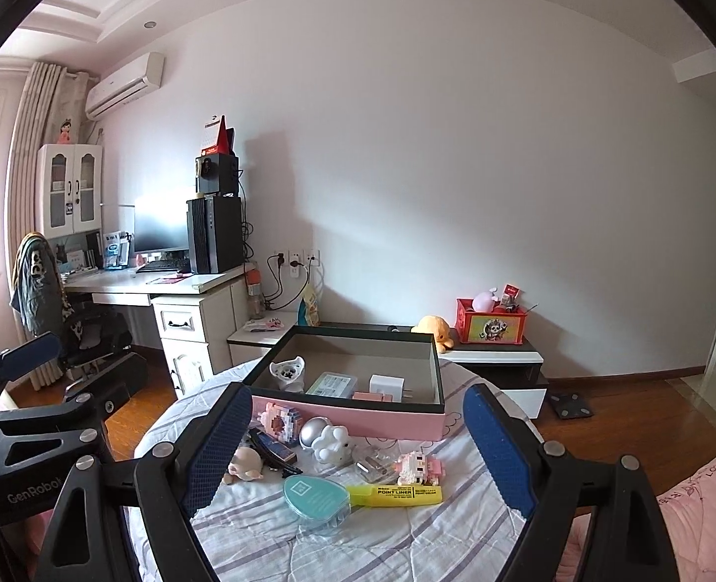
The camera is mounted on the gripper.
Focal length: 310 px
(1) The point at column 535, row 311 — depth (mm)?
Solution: 1503 mm
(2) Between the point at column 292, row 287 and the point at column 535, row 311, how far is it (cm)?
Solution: 135 cm
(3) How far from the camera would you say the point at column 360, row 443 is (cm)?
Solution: 36 cm
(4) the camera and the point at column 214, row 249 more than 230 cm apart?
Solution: No
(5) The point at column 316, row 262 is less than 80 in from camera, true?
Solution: Yes
